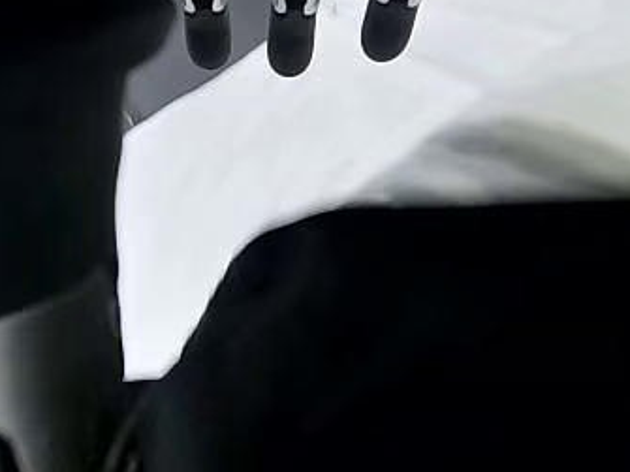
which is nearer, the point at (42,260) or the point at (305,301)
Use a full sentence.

Of the two, the point at (42,260) and the point at (305,301), the one nearest the camera is the point at (42,260).

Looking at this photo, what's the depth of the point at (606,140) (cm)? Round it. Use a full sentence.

The distance from the camera to the point at (606,140) is 25 cm.

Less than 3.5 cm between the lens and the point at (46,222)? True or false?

False.

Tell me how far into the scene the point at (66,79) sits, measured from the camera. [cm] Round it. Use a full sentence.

Judging by eye, the point at (66,79) is 5 cm from the camera.

